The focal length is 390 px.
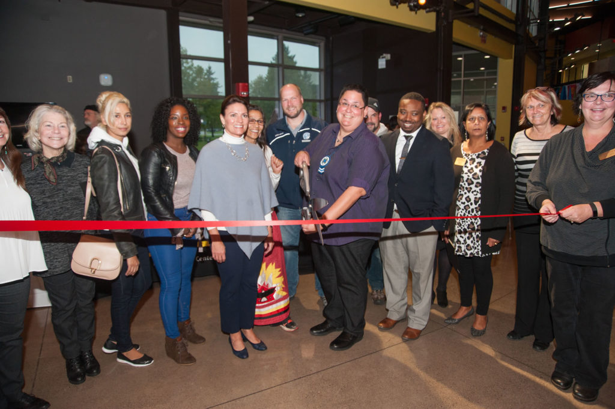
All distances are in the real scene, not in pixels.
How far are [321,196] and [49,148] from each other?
165cm

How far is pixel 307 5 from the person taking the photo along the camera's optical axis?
19.6ft

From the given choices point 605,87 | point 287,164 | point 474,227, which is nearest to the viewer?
point 605,87

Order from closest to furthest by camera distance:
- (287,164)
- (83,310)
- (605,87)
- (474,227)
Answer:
(605,87)
(83,310)
(474,227)
(287,164)

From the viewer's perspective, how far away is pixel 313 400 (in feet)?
7.25

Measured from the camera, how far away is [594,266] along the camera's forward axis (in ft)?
6.92

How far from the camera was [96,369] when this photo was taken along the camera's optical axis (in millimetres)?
2484

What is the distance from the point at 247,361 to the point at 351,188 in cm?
137

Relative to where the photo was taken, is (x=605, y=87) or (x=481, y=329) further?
(x=481, y=329)

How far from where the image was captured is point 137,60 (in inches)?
296

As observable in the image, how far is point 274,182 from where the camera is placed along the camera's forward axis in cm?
324

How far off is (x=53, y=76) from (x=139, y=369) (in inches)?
247

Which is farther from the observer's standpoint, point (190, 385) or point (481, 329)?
point (481, 329)

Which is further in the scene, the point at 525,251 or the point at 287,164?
the point at 287,164

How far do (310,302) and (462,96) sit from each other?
12.5 m

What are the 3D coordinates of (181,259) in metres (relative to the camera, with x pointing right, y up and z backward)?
(-0.86, -0.38, -2.65)

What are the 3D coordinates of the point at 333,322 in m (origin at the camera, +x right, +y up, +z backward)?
(0.21, -0.93, -3.07)

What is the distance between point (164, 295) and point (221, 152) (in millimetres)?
1013

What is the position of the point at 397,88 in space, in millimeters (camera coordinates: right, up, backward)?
(2145, 2751, -9258)

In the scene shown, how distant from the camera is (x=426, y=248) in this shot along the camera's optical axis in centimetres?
287

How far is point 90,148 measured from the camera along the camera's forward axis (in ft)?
7.64

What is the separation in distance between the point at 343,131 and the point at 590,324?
1.84m

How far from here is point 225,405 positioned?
219 centimetres
